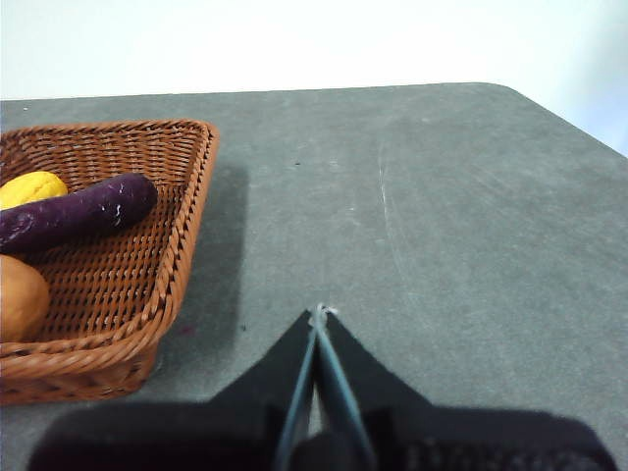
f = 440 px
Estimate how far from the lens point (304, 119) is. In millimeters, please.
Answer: 621 mm
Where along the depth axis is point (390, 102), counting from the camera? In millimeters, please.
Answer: 678 mm
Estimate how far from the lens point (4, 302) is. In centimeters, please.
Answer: 22.6 cm
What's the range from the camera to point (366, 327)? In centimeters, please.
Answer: 28.8 cm
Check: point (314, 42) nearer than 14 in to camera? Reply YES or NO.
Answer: NO
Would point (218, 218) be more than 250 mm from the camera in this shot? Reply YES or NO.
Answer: YES
